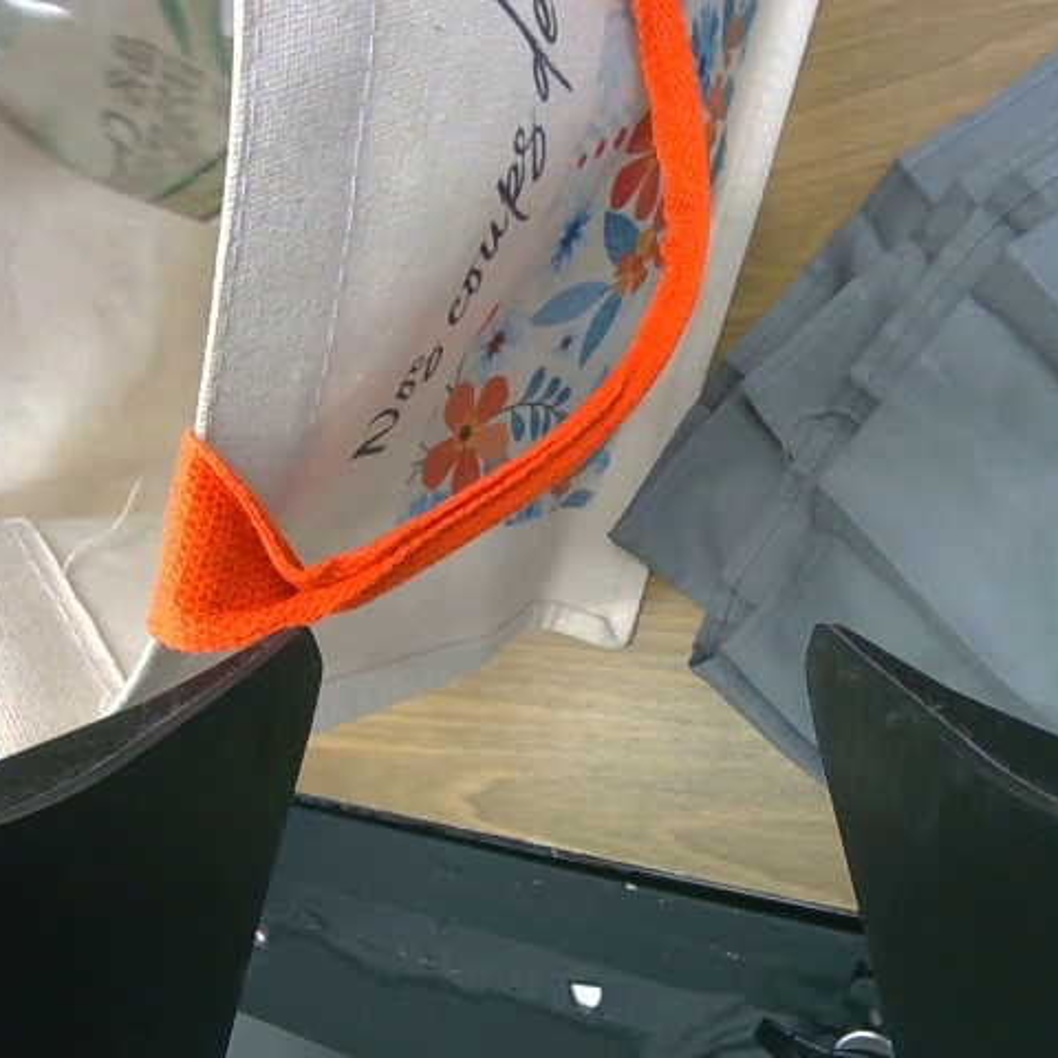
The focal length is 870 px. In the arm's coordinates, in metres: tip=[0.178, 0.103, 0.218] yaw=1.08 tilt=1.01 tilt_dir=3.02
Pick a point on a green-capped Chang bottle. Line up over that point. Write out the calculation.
Green-capped Chang bottle: pixel (113, 82)
Spot straight below the gripper: (832, 605)
Gap right in the image ≈ -0.160 m
Gap up in the image ≈ 0.157 m
Image right, in the arm's axes = (cos(yaw), sin(yaw)) = (cos(1.08), sin(1.08)) = (0.471, 0.882)
Image up, in the arm's axes = (-sin(yaw), cos(yaw)) = (-0.882, 0.471)
Move = gap right × image right + gap up × image up = -0.160 × (0.471, 0.882) + 0.157 × (-0.882, 0.471) = (-0.214, -0.067) m
Target = tip + move = (0.178, 0.103) + (-0.214, -0.067) = (-0.036, 0.036) m
Distance to move = √((-0.214)² + (-0.067)²) = 0.224 m
Lined up before moving (within 0.02 m)? 0.224 ≥ 0.02, so no
